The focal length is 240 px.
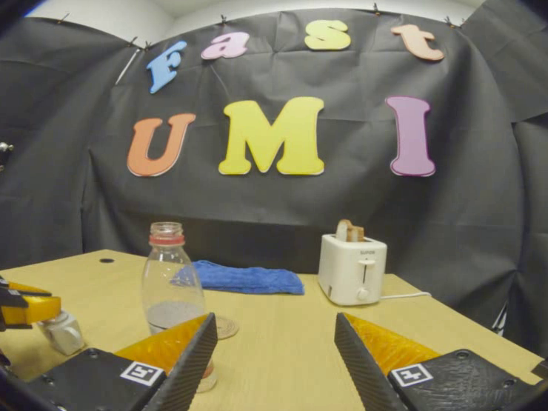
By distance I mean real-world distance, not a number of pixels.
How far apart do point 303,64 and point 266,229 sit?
0.77m

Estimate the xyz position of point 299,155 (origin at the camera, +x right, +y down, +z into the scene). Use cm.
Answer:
(8.2, -18.6, 74.6)

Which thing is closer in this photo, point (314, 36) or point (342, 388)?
point (342, 388)

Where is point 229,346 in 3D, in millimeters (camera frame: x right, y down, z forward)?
(-72, 249, 302)

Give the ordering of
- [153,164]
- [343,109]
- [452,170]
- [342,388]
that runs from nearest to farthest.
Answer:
[342,388] → [452,170] → [343,109] → [153,164]

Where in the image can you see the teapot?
[64, 332]

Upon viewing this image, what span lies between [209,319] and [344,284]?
0.41 m

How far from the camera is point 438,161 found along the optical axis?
0.61 meters

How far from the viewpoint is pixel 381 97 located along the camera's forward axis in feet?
2.28

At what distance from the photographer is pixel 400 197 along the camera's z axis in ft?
2.13

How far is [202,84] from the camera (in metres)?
0.89

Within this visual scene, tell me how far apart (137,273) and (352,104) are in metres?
0.95

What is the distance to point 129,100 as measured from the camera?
3.262 ft

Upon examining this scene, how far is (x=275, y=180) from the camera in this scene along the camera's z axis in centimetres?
75.9

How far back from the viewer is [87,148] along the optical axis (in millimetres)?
953

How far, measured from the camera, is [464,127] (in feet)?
1.93

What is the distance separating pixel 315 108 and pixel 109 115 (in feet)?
3.70

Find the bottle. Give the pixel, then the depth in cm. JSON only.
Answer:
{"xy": [171, 286], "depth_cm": 17.0}

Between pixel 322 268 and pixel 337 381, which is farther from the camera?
pixel 322 268
